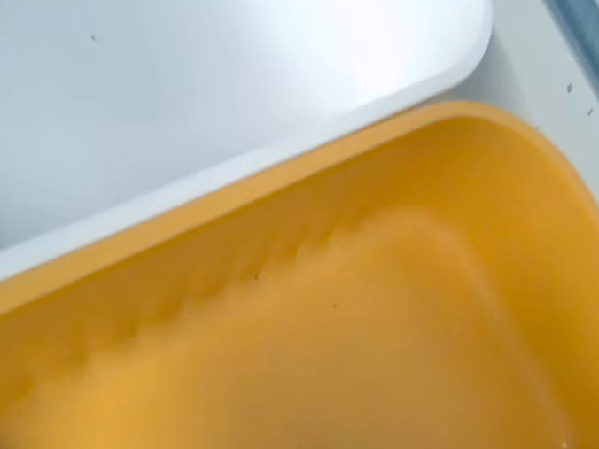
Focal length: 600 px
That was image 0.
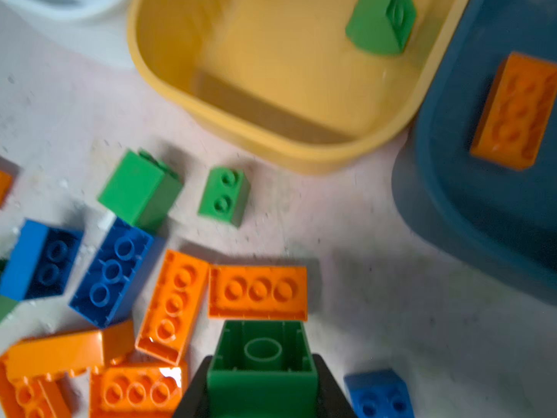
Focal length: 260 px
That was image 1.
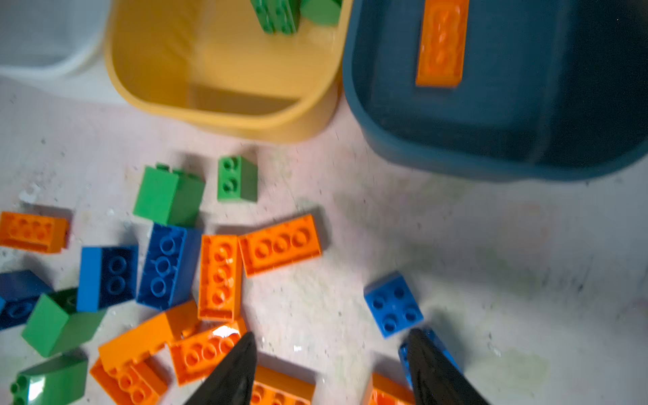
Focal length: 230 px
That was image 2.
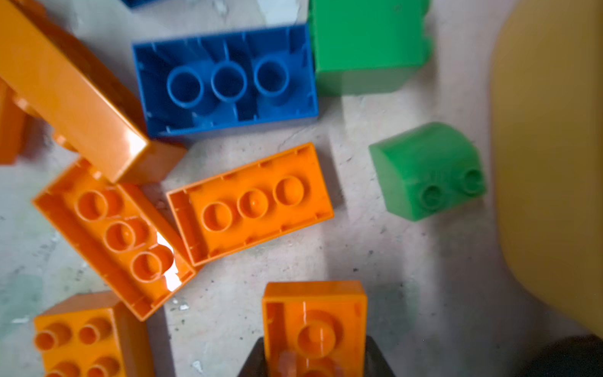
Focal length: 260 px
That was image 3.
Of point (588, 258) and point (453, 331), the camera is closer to point (588, 258).
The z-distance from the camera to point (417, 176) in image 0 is 0.223 m.
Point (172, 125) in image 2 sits 0.219 m from the camera.
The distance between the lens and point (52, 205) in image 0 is 0.210 m.
